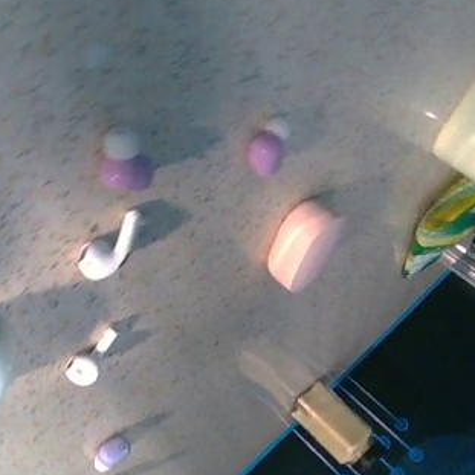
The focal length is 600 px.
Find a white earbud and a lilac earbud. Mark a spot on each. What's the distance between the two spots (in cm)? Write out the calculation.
White earbud: at (101, 260), depth: about 23.9 cm
Lilac earbud: at (126, 167), depth: about 21.2 cm
Offset in the image plane: about 3.4 cm
Depth offset = 23.9 - 21.2 = 2.7 cm
Total distance = sqrt(offset in the image plane^2 + depth offset^2) = sqrt(3.4^2 + 2.7^2) = 4.3 cm
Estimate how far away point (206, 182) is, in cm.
27.4
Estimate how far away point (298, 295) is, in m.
0.460
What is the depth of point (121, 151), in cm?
20.9
